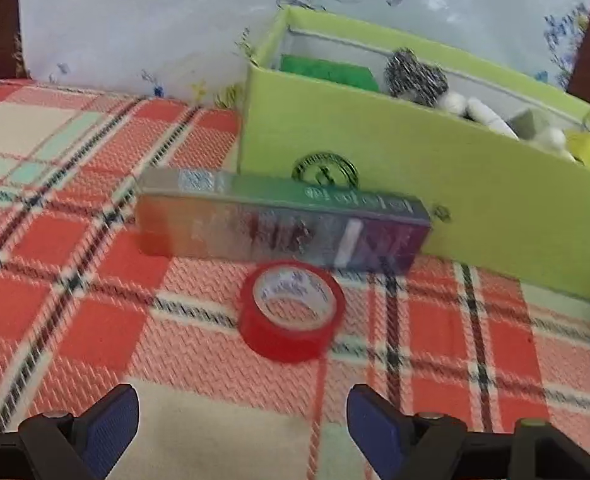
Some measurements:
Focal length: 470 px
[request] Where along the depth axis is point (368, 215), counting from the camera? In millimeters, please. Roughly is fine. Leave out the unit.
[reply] 228
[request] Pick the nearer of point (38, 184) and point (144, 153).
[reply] point (38, 184)
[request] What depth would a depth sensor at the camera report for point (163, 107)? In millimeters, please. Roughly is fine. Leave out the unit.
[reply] 356
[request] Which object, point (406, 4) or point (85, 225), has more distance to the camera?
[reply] point (406, 4)
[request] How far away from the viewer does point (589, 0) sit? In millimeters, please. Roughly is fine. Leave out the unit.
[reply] 297
